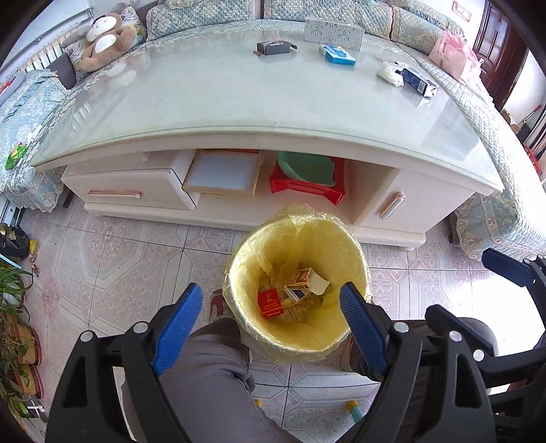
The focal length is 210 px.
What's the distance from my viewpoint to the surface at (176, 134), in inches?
Maybe 11 in.
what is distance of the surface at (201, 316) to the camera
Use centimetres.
Depth: 59 cm.
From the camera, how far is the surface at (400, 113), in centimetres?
Somewhere near 28 cm.
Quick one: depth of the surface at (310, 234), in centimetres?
Around 43 cm.
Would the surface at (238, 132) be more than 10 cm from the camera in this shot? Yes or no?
Yes.
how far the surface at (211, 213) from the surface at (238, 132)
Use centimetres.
That's roughly 38 cm.
